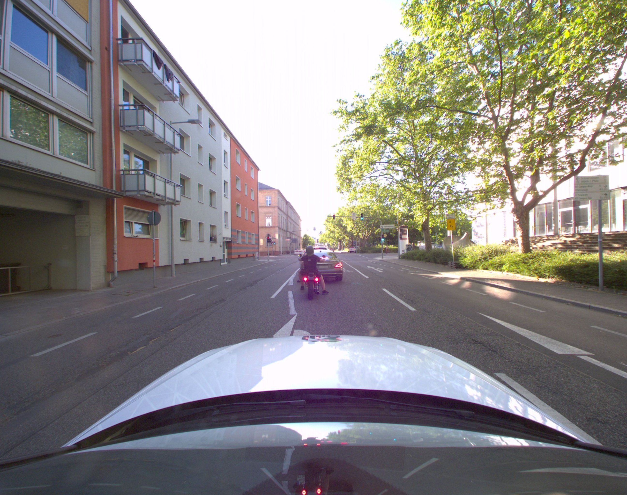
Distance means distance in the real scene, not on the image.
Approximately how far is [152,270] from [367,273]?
11.4 meters

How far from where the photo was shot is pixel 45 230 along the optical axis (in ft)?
29.8

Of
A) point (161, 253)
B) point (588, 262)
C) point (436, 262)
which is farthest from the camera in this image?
point (436, 262)

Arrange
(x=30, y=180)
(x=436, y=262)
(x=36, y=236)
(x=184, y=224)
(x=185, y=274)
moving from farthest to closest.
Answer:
(x=436, y=262), (x=184, y=224), (x=185, y=274), (x=36, y=236), (x=30, y=180)

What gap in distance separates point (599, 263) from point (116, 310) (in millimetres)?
14236

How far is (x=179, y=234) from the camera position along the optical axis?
46.2ft

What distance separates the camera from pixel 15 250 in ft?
29.9

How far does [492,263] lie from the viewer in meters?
12.1

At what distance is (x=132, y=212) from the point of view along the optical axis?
10979mm

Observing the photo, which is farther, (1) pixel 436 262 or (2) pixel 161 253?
(1) pixel 436 262

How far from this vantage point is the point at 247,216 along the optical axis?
27211mm

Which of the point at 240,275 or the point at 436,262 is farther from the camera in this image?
the point at 436,262

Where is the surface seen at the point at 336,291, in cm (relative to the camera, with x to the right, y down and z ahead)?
(63, 154, 809)

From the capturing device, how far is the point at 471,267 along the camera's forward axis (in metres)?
13.7

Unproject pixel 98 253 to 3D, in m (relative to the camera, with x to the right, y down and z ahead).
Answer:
(-8.53, 0.28, 9.10)

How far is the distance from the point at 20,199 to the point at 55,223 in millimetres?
2123

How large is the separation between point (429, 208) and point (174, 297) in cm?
2017

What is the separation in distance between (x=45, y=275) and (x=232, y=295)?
7715 mm

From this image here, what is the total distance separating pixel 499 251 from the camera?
13095mm

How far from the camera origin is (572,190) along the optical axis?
7179 millimetres

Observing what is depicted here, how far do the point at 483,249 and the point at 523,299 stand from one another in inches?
302

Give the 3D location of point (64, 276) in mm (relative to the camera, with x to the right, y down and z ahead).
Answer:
(-9787, 1143, 9048)
